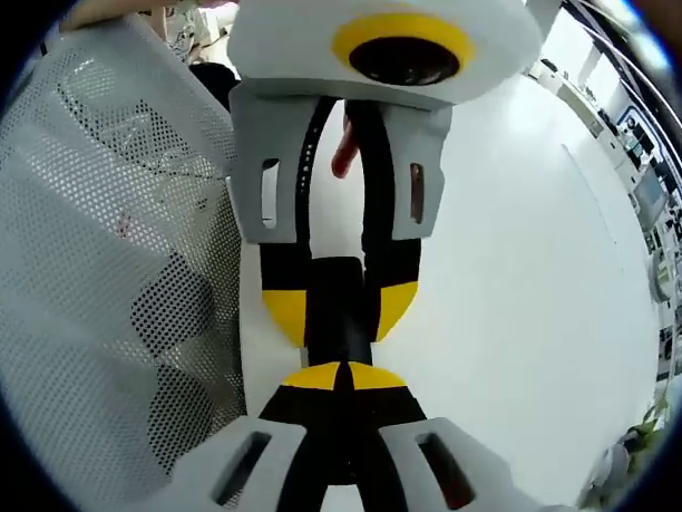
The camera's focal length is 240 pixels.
Question: How much distance separates the camera from point x=327, y=134?
Answer: I'd say 8.4 in.

Question: Point x=290, y=109 is how far from the camera?
Answer: Roughly 2.7 in.

Question: How far away from the viewer does point x=262, y=351 sit?
Answer: The depth is 5.4 in.

Question: Depth check: which is nearer the camera, point x=220, y=141 or point x=513, y=213?
Answer: I'd say point x=220, y=141.

Question: Is point x=456, y=346 nearer to the point the photo was taken from than point x=242, y=158?
Answer: No.

Question: Find the real distance, not the image one, between point x=456, y=346 and point x=242, y=158.
Answer: It comes to 6.8 in.

Question: I need the actual distance from point x=513, y=213 to point x=290, y=109, not the on-screen one.
Answer: I'd say 9.2 in.

